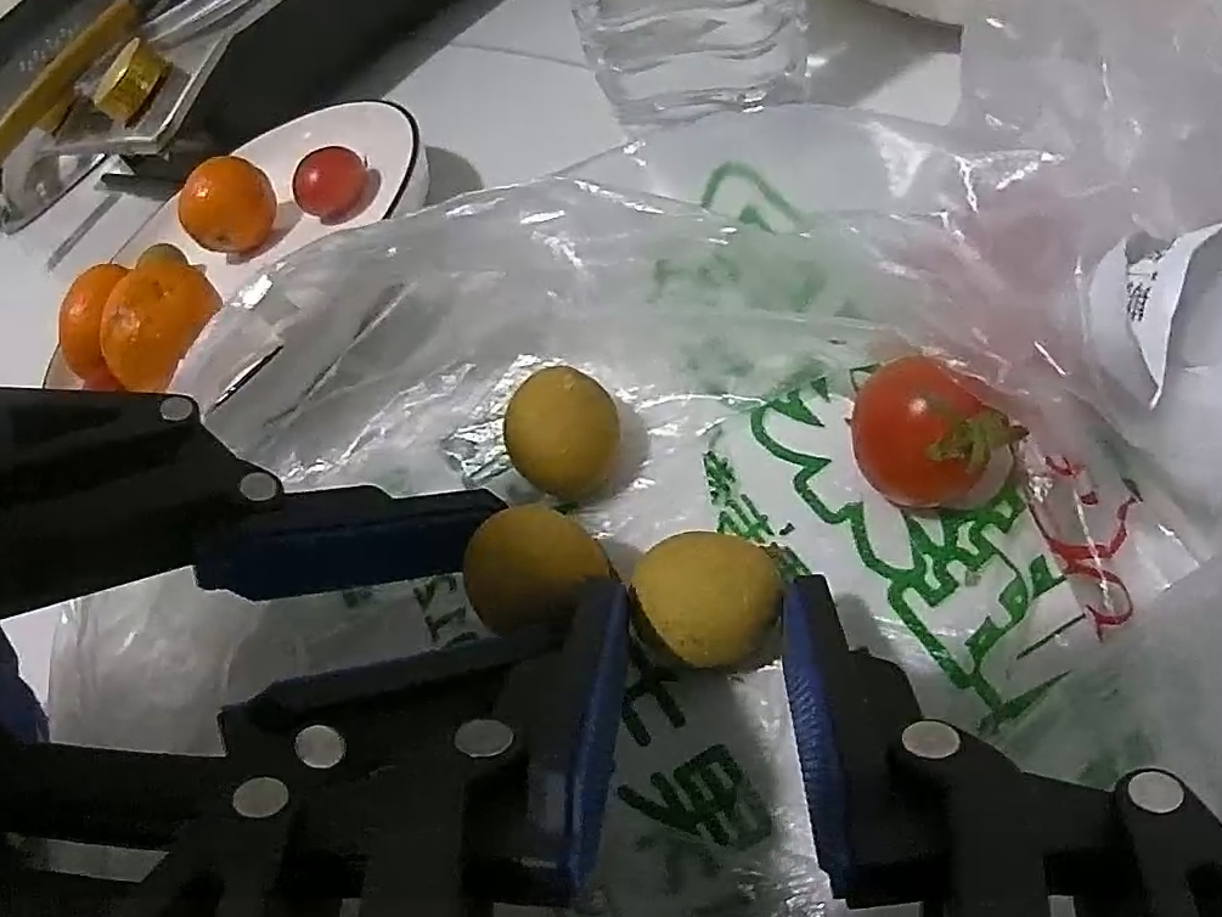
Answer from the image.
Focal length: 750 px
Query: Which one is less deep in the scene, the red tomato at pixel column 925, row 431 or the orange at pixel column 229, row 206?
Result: red tomato
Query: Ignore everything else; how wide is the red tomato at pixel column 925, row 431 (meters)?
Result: 0.028
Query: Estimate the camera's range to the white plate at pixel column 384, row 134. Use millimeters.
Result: 240
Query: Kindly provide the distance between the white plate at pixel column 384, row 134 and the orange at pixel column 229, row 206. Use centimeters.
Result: 6.6
